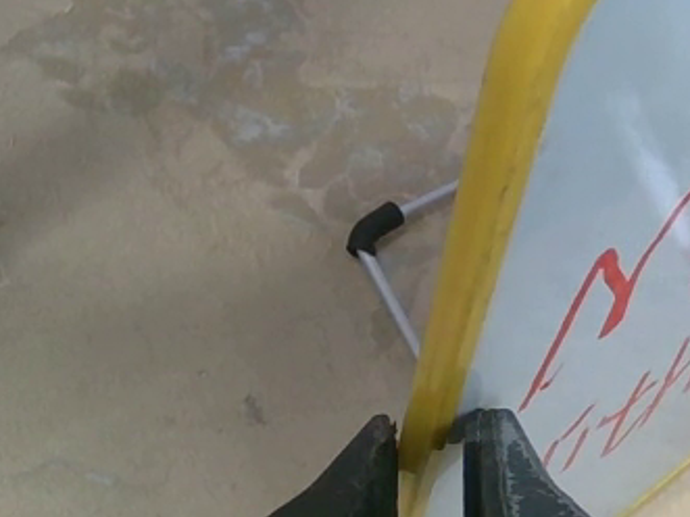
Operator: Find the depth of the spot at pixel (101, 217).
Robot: 32.0 cm
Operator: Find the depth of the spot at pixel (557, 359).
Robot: 14.7 cm
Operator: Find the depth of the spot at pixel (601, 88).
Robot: 9.7 cm
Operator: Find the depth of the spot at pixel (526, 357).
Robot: 13.8 cm
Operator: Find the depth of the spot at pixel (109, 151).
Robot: 32.8 cm
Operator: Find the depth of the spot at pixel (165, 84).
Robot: 34.4 cm
